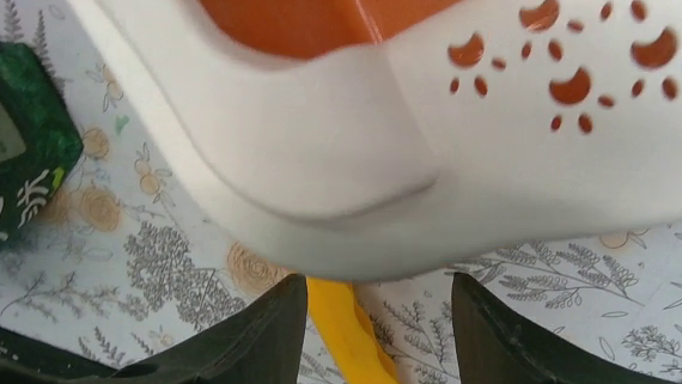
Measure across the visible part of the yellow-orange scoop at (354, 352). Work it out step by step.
Real span ≈ 2.3 cm
Endpoints: (336, 363), (376, 341)
Span in pixels = √((376 - 336)² + (363 - 341)²) = 46 px
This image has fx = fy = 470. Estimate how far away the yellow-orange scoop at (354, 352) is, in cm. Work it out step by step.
Depth = focal length × real span / span in pixels = 470 × 2.3 / 46 = 23.5 cm
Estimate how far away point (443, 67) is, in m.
0.101
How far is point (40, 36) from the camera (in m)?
0.249
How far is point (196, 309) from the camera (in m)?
0.282
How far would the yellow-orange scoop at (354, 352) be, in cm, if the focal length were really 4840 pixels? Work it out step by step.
Depth = focal length × real span / span in pixels = 4840 × 2.3 / 46 = 242.0 cm
